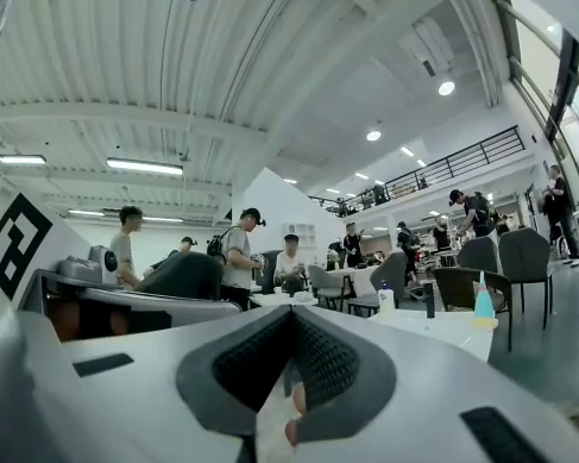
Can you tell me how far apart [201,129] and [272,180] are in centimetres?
291.5

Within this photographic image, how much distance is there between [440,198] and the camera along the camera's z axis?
4459 millimetres

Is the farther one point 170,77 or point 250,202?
point 250,202

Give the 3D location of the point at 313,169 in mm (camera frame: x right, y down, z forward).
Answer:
(952, -2488, 6909)

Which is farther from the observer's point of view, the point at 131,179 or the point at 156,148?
the point at 131,179

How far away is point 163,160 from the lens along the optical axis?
2.546 meters

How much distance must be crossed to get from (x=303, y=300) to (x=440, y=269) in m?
1.070

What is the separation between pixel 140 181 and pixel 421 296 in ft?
16.994

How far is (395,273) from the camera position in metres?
1.282

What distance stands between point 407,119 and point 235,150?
5756mm

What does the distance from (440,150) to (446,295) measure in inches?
239.67

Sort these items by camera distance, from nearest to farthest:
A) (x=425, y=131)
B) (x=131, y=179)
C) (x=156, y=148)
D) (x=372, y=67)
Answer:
(x=156, y=148), (x=131, y=179), (x=372, y=67), (x=425, y=131)

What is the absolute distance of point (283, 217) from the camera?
14.639 feet

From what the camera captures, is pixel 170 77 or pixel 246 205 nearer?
pixel 170 77

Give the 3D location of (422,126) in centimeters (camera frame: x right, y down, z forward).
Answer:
(431.8, -335.2, 442.4)

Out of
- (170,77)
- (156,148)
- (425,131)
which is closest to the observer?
(170,77)

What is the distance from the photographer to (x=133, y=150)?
2.152 metres

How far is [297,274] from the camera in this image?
2.351 metres

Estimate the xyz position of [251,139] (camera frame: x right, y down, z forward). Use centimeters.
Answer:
(-50.6, -119.5, 215.8)

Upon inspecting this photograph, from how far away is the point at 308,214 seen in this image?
16.940 ft

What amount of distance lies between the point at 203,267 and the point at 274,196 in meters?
3.555

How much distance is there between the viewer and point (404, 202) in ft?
17.735

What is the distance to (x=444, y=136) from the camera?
4171 millimetres
